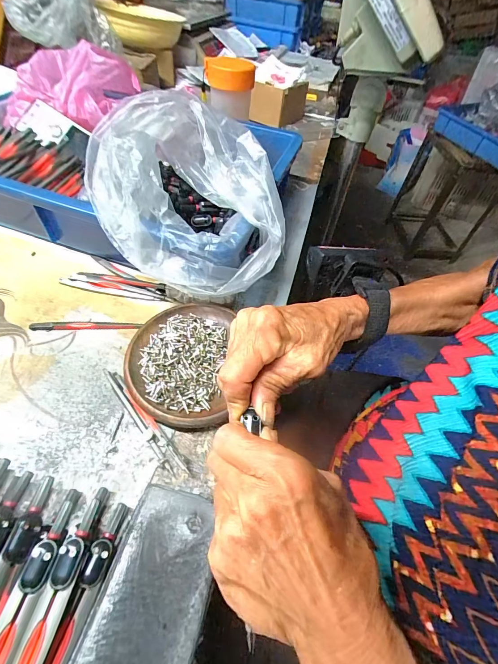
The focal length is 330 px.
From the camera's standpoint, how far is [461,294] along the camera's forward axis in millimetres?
282

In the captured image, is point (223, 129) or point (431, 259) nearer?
point (223, 129)

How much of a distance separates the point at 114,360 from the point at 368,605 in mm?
243

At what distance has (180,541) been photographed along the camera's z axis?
20.6 centimetres

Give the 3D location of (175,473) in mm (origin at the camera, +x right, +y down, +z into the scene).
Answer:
(-53, 102, 241)

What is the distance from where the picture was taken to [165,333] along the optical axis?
29.4 centimetres

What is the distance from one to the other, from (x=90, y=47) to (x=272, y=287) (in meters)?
0.41

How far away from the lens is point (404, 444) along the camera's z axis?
241mm

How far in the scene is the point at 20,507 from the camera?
218 millimetres

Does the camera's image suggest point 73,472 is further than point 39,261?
No

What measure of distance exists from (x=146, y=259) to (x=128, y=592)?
239 millimetres

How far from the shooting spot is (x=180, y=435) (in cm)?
25.8

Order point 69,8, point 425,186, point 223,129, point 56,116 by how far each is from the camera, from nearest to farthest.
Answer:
point 223,129
point 56,116
point 69,8
point 425,186

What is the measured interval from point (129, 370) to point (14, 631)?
15.7 centimetres

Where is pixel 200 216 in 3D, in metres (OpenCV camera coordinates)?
(-0.054, -0.129, 0.360)

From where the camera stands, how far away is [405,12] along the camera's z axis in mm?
396

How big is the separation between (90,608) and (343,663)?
133 mm

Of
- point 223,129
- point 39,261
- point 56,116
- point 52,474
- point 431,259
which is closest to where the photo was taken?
point 52,474

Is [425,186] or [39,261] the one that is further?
[425,186]

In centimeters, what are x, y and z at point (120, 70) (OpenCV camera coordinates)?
(-18.3, -37.0, 45.3)

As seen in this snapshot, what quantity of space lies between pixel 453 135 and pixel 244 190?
125.1cm

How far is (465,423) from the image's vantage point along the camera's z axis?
203 mm

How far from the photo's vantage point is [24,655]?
0.550 ft
